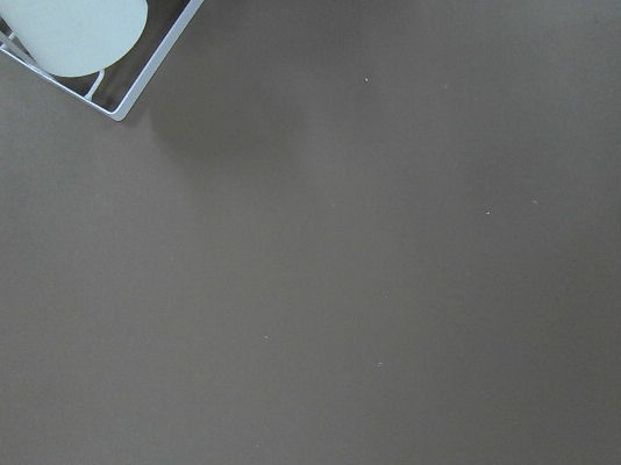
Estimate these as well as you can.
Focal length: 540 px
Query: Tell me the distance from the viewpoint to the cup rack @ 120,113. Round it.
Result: It's roughly 41 cm from the lens.
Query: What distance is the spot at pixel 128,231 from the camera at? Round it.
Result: The depth is 40 cm.
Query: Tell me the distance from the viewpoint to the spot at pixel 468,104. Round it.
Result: Close to 41 cm.
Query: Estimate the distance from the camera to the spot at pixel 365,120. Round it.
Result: Maybe 41 cm.
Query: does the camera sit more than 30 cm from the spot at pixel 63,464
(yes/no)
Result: yes
